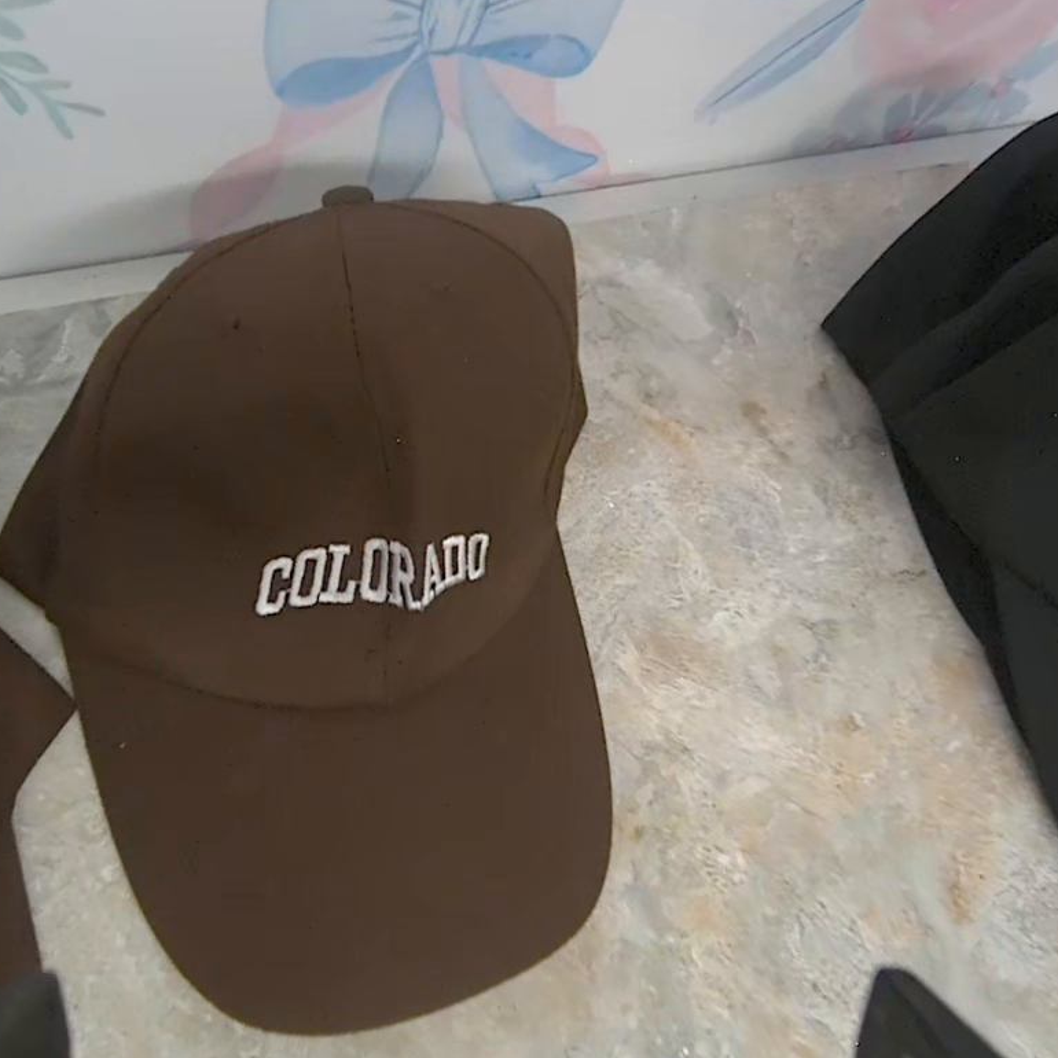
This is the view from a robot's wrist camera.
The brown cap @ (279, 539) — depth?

~26.2 cm

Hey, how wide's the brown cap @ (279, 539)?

~16.3 cm

